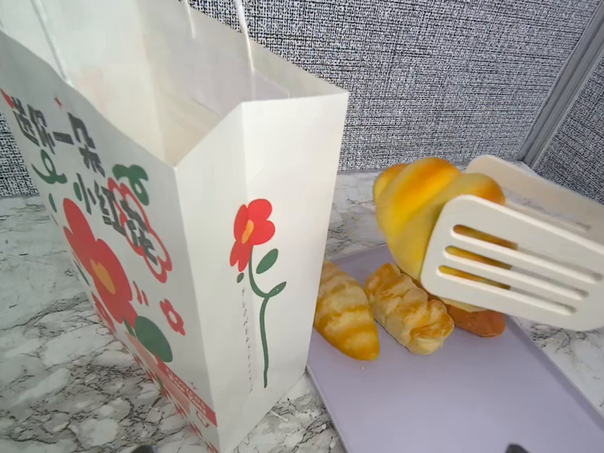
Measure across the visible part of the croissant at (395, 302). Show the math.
Physical size: about 10.5 cm
Edge pixels: (367, 280), (444, 341)
Size in the image = sqrt((444 - 367)^2 + (341 - 280)^2) = 98 px
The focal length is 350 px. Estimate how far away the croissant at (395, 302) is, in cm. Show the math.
Distance = focal length * physical size / size in the image = 350 * 10.5 / 98 = 37.5 cm
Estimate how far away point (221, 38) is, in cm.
22.0
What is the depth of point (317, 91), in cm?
17.9
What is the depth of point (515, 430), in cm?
35.5
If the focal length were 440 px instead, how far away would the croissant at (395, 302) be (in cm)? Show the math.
Distance = focal length * physical size / size in the image = 440 * 10.5 / 98 = 47.1 cm
